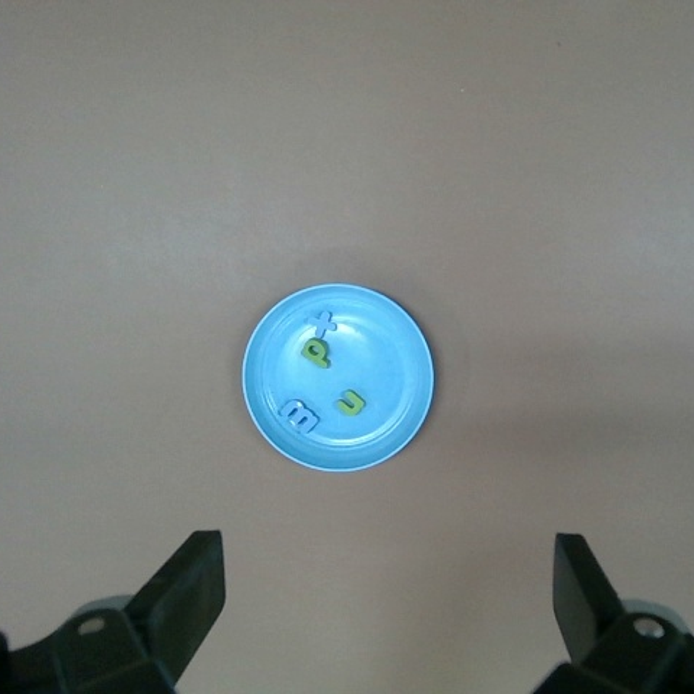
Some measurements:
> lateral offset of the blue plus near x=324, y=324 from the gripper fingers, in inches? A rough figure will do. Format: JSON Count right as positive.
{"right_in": -4}
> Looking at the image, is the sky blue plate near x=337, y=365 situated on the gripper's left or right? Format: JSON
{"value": "left"}
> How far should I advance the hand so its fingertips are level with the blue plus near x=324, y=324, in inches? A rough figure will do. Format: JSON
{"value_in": 17}
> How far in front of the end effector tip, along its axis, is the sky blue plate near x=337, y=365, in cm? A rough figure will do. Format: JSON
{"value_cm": 44}
